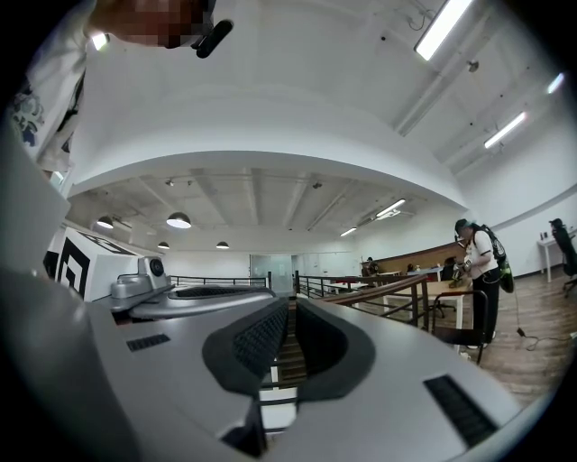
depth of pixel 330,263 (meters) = 6.60
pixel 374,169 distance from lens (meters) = 1.27
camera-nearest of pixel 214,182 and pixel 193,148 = pixel 193,148
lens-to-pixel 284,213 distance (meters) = 5.65
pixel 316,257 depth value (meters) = 6.70
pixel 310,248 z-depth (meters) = 6.79
